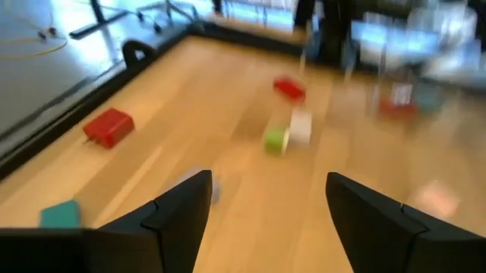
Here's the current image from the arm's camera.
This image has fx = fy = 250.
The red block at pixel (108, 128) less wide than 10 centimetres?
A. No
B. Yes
B

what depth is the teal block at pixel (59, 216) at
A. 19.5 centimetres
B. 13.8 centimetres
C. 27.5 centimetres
C

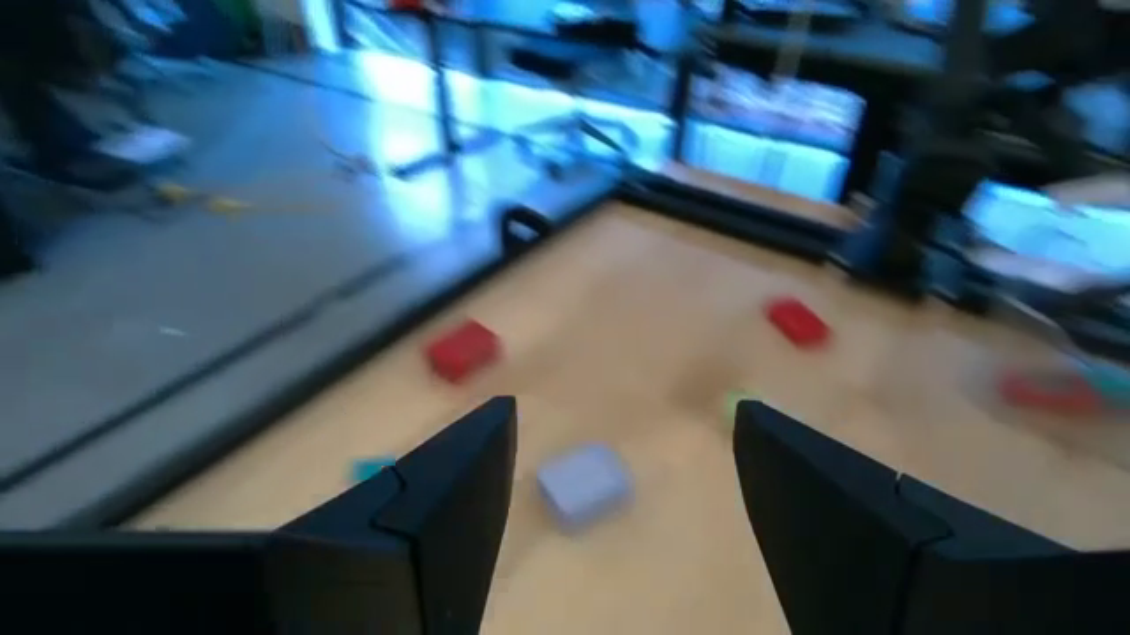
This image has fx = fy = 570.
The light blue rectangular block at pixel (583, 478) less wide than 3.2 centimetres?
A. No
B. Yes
A

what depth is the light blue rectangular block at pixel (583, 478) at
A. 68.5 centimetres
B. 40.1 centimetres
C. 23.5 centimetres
B

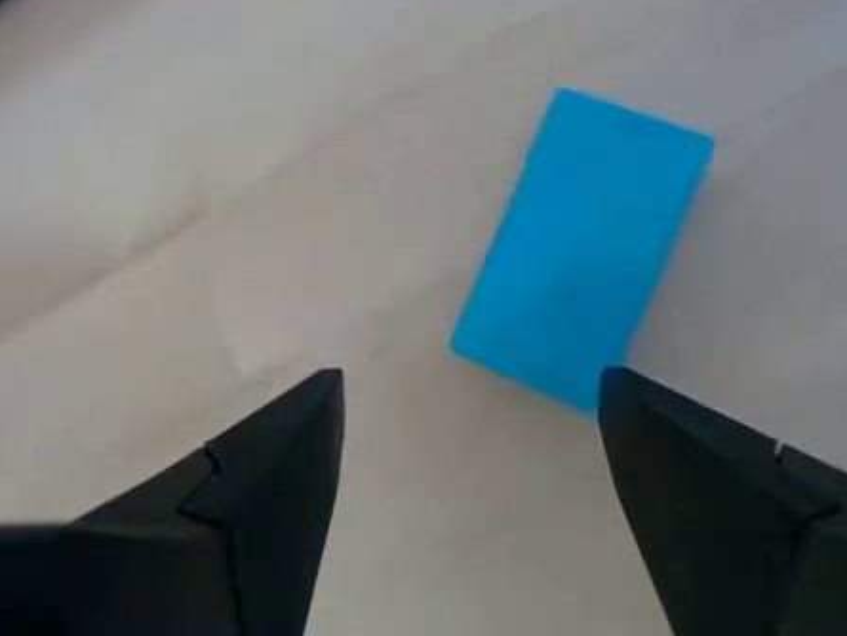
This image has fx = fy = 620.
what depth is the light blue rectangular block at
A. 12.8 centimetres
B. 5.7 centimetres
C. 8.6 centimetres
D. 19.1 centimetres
A

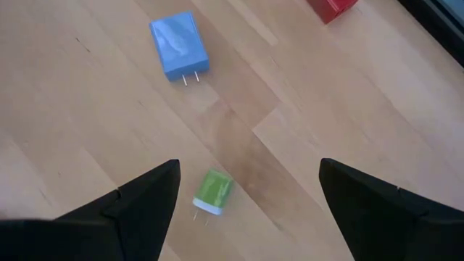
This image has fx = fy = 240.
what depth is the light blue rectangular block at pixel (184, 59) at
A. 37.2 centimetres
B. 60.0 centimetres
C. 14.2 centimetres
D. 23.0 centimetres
D

